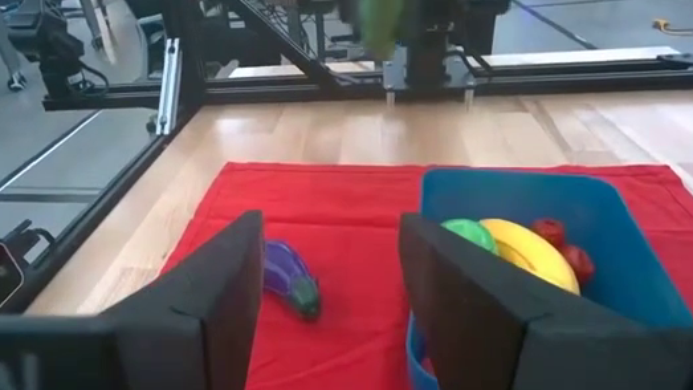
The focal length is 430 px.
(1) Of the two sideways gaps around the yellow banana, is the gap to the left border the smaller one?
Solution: no
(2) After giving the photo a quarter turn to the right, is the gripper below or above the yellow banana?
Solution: above
